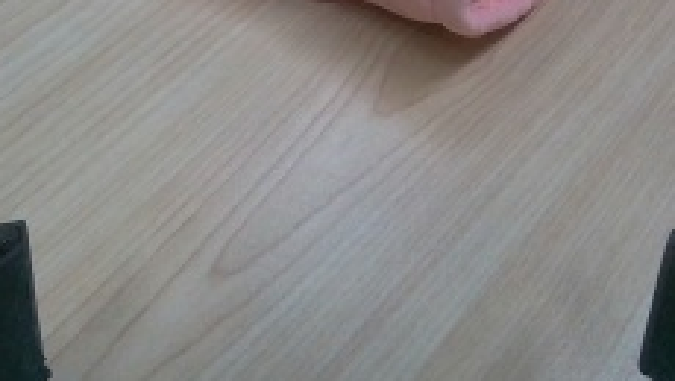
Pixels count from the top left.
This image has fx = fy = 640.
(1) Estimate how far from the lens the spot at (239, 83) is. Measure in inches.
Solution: about 6.9 in
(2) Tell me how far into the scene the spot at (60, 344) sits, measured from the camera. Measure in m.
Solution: about 0.130 m
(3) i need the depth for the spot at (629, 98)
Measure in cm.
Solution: about 16.6 cm
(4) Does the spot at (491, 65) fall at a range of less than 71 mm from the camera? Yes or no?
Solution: no
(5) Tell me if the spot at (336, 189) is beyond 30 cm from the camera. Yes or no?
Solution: no
